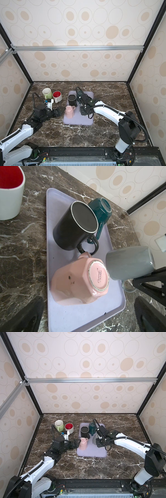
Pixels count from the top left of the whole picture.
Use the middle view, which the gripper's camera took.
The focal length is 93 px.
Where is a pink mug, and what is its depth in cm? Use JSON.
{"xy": [79, 281], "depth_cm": 14.0}
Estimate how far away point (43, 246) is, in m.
0.23
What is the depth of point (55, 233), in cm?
24.1
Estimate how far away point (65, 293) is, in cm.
16.2
